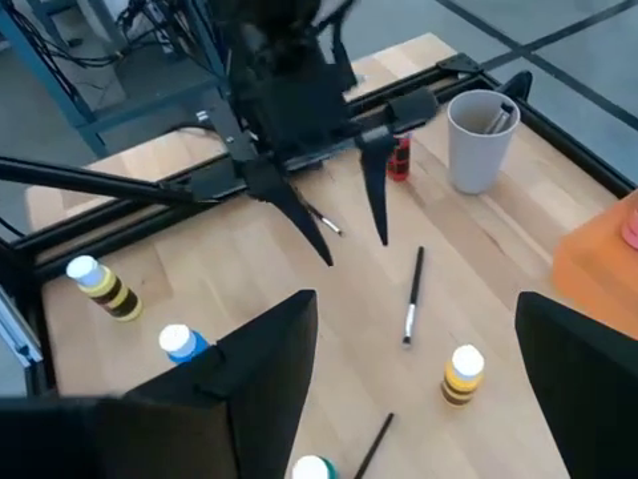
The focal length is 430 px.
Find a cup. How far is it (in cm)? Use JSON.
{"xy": [479, 147], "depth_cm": 51.9}
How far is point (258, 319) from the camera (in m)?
0.086
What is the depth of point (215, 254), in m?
0.562
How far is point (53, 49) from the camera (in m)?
1.608
